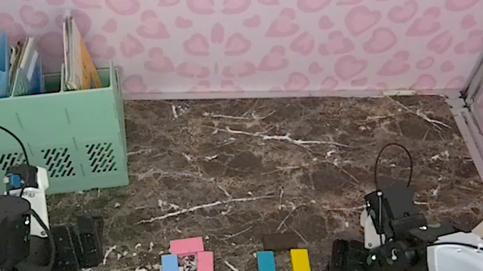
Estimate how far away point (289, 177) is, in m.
1.092
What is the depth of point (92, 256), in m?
0.682
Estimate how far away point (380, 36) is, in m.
1.160
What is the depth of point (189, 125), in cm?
118.7
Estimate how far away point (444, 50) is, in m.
1.185
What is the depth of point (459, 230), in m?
0.670
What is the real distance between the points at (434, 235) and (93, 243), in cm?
43.0
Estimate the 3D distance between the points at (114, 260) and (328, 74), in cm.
65.1
